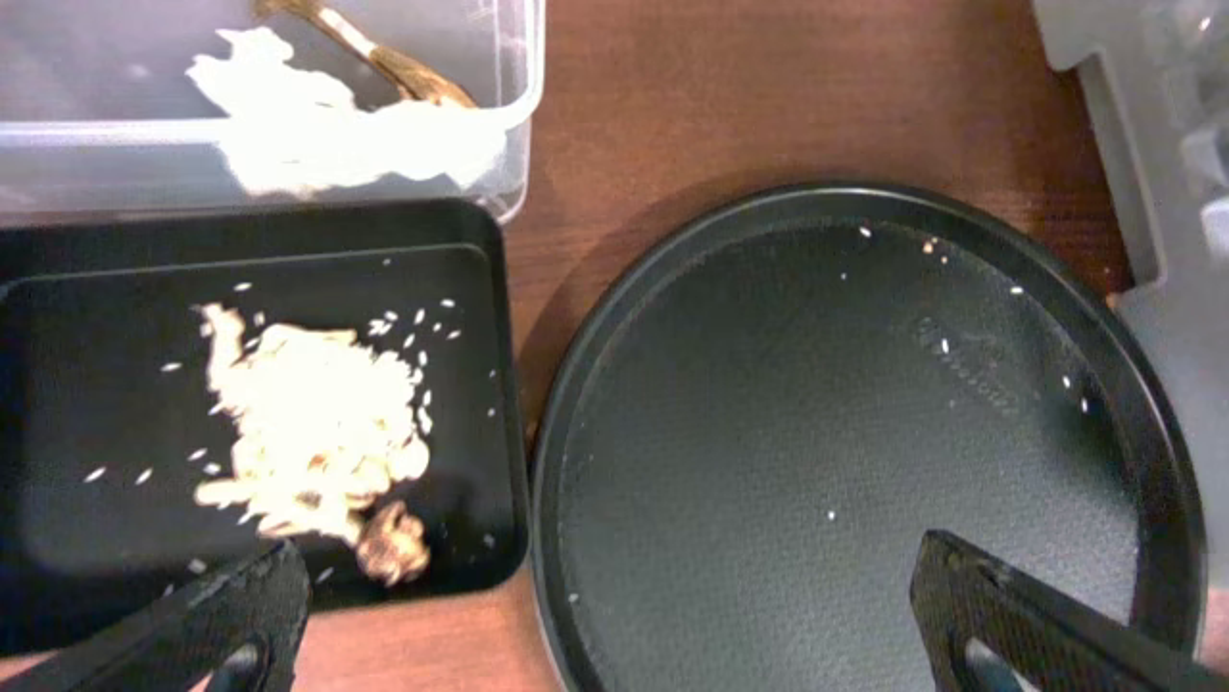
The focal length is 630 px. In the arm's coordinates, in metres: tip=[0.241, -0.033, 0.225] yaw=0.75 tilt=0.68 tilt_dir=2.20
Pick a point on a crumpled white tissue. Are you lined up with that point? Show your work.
Crumpled white tissue: at (329, 133)
Spot straight below the gripper: (570, 511)
Error right in the image ≈ -0.101 m
Error up in the image ≈ 0.148 m
Image right, in the arm's axes = (cos(yaw), sin(yaw)) = (cos(0.75), sin(0.75)) = (0.732, 0.682)
Image up, in the arm's axes = (-sin(yaw), cos(yaw)) = (-0.682, 0.732)
Move = error right × image right + error up × image up = -0.101 × (0.732, 0.682) + 0.148 × (-0.682, 0.732) = (-0.175, 0.039) m
Target = tip + move = (0.241, -0.033) + (-0.175, 0.039) = (0.066, 0.006) m
Distance to move = √((-0.175)² + 0.039²) = 0.179 m
Lined up (within 0.02 m)? 0.179 ≥ 0.02, so no
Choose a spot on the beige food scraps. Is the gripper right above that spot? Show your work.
Beige food scraps: at (308, 423)
Spot straight below the gripper: (570, 511)
Error right in the image ≈ -0.130 m
Error up in the image ≈ 0.041 m
Image right, in the arm's axes = (cos(yaw), sin(yaw)) = (cos(0.75), sin(0.75)) = (0.732, 0.682)
Image up, in the arm's axes = (-sin(yaw), cos(yaw)) = (-0.682, 0.732)
Move = error right × image right + error up × image up = -0.130 × (0.732, 0.682) + 0.041 × (-0.682, 0.732) = (-0.123, -0.059) m
Target = tip + move = (0.241, -0.033) + (-0.123, -0.059) = (0.118, -0.092) m
Distance to move = √((-0.123)² + (-0.059)²) = 0.136 m
Lined up (within 0.02 m)? 0.136 ≥ 0.02, so no
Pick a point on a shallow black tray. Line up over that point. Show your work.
Shallow black tray: at (79, 366)
Spot straight below the gripper: (570, 511)
Error right in the image ≈ -0.247 m
Error up in the image ≈ 0.068 m
Image right, in the arm's axes = (cos(yaw), sin(yaw)) = (cos(0.75), sin(0.75)) = (0.732, 0.682)
Image up, in the arm's axes = (-sin(yaw), cos(yaw)) = (-0.682, 0.732)
Move = error right × image right + error up × image up = -0.247 × (0.732, 0.682) + 0.068 × (-0.682, 0.732) = (-0.227, -0.119) m
Target = tip + move = (0.241, -0.033) + (-0.227, -0.119) = (0.014, -0.152) m
Distance to move = √((-0.227)² + (-0.119)²) = 0.256 m
Already lined up (within 0.02 m)? 0.256 ≥ 0.02, so no
